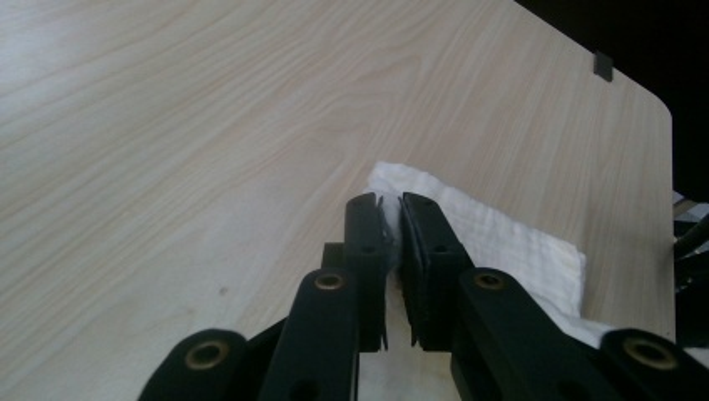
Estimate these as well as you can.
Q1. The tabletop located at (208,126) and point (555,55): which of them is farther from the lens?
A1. Point (555,55).

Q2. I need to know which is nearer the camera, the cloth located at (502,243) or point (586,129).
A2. The cloth located at (502,243).

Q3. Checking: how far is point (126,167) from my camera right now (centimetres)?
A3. About 16.9 cm.

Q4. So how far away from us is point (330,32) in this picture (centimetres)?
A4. About 26.5 cm.

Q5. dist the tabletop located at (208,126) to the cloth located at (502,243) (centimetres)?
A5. About 17.3 cm.

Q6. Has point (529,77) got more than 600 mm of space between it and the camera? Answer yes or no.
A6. No.

